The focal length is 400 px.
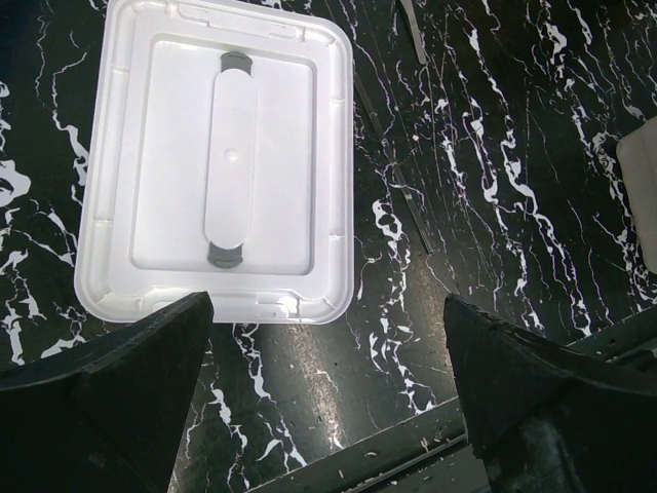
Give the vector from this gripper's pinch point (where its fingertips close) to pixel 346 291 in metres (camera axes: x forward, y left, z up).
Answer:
(0.201, -0.016, -0.016)

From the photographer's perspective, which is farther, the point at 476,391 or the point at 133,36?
the point at 133,36

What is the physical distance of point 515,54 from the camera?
1.554 ft

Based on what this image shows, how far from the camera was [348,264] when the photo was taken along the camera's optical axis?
35.5 centimetres

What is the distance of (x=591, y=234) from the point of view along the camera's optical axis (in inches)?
18.01

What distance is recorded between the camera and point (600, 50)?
1.688ft

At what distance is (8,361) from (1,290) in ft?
0.17

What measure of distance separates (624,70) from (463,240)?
35.6 cm

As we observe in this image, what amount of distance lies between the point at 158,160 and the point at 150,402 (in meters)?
0.28

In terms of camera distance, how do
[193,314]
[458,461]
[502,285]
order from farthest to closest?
[502,285] → [458,461] → [193,314]

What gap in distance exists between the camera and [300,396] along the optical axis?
0.34m

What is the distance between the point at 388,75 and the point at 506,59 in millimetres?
160

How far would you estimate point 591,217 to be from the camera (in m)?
0.46

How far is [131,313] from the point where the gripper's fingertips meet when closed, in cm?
21.9

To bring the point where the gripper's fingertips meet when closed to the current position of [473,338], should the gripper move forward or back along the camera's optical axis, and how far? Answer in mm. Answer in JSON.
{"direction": "back", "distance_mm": 32}

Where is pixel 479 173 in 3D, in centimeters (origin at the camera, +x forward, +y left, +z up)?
(43.0, -16.2, 8.3)

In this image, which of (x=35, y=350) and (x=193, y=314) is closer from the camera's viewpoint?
(x=193, y=314)

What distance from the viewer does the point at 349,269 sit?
354mm

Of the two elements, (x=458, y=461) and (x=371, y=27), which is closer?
(x=458, y=461)

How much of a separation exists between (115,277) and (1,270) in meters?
0.08

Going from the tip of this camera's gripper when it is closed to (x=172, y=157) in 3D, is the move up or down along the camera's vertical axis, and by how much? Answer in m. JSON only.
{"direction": "up", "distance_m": 0.099}

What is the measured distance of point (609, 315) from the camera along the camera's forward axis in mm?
444

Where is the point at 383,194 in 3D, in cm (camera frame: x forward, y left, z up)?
(39.4, -5.3, 5.5)

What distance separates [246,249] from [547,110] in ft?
1.28

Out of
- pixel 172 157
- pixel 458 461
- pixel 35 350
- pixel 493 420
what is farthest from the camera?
pixel 458 461

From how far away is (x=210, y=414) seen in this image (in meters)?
0.32

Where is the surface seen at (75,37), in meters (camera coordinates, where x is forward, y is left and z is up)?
(0.341, 0.219, 0.183)
